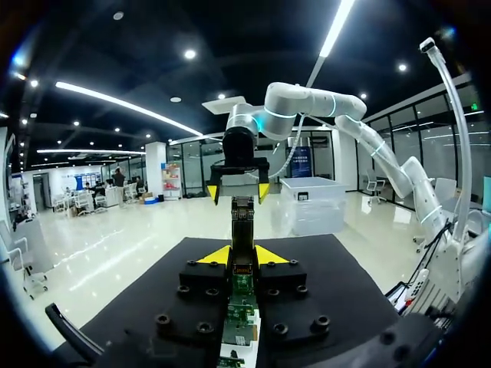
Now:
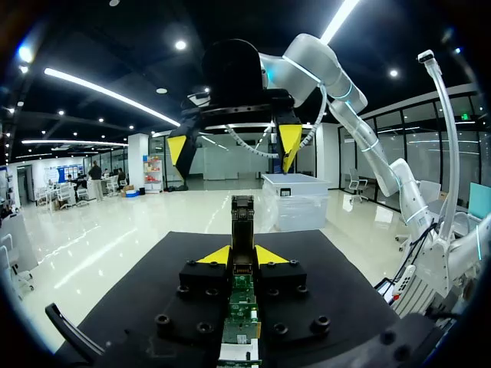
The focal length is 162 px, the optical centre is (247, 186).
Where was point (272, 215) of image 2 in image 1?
[290, 219]
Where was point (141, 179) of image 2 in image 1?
[160, 186]
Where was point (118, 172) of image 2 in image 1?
[136, 180]
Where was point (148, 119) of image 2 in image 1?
[164, 127]
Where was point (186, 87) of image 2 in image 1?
[201, 95]
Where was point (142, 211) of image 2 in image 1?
[161, 217]
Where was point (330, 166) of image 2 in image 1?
[347, 168]
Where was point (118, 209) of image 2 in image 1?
[137, 216]
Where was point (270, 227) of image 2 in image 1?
[288, 232]
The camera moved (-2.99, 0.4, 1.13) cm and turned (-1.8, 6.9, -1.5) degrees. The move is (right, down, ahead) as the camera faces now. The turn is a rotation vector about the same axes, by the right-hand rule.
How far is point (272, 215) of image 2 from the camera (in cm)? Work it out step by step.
Same point in image 1: (290, 219)
Lens distortion: small
Corrected for the turn = (290, 219) rotated by (1.8, -6.9, 1.5) degrees = (269, 214)
Disparity in x = 269 - 272 = -3 px, too small to triangulate
Estimated depth: about 252.8 cm
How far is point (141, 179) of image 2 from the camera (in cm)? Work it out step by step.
Same point in image 1: (160, 186)
Lens distortion: too large to triangulate
Estimated depth: about 509.4 cm
